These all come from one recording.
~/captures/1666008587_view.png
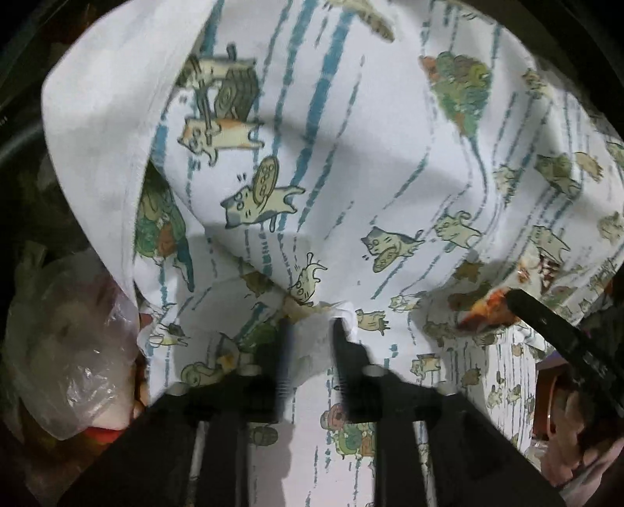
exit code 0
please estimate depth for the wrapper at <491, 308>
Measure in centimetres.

14.9

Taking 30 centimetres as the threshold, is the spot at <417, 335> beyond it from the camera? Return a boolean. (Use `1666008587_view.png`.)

False

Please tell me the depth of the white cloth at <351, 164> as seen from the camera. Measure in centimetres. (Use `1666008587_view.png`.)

11.2

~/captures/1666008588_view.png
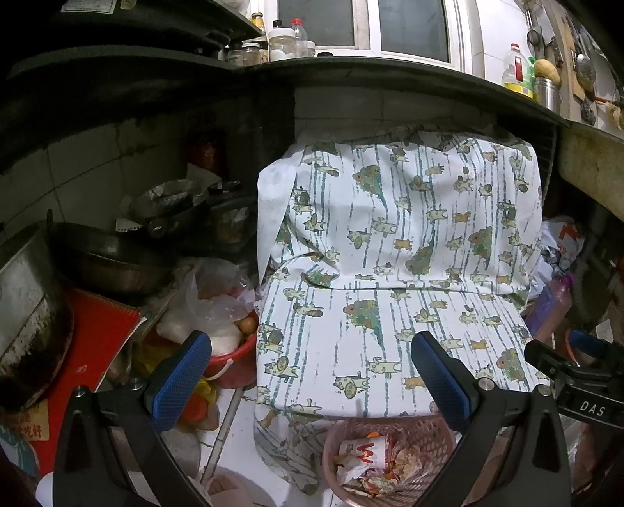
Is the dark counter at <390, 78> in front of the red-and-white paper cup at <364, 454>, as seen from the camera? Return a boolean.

False

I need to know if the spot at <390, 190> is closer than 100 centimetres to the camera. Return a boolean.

True

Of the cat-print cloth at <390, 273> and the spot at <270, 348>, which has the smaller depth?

spot at <270, 348>

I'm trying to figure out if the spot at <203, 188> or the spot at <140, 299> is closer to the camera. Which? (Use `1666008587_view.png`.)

spot at <203, 188>

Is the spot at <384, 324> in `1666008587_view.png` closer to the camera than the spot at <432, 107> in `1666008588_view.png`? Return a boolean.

True

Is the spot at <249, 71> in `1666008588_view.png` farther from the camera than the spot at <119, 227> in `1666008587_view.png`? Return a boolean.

True

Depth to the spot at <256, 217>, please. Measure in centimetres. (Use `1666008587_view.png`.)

12.9

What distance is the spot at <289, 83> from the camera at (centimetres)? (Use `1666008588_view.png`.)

55.0

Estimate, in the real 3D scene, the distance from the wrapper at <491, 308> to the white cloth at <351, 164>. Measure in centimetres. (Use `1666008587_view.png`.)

15.5

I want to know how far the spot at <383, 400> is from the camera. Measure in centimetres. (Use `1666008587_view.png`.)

6.7

